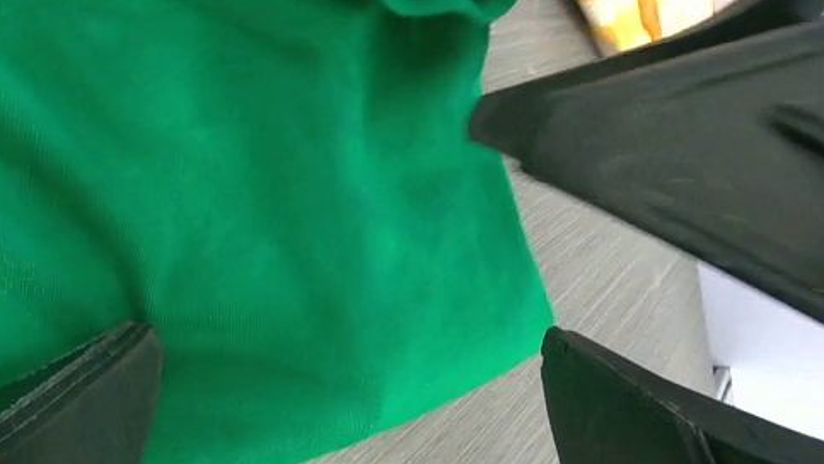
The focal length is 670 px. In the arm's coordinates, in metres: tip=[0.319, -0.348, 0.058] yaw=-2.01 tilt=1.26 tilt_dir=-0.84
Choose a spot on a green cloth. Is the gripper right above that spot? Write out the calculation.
Green cloth: at (162, 89)
Where the gripper would land: (280, 350)
Error right in the image ~ -0.034 m
Error up in the image ~ 0.057 m
Image right, in the arm's axes = (cos(yaw), sin(yaw)) = (cos(-2.01), sin(-2.01)) = (-0.425, -0.905)
Image up, in the arm's axes = (-sin(yaw), cos(yaw)) = (0.905, -0.425)
Move = error right * image right + error up * image up = -0.034 * (-0.425, -0.905) + 0.057 * (0.905, -0.425) = (0.066, 0.007) m
New position = tip + move = (0.319, -0.348) + (0.066, 0.007) = (0.385, -0.341) m
Length of the move = sqrt(0.066**2 + 0.007**2) = 0.066 m
Lined up (within 0.02 m)? 0.066 >= 0.02, so no
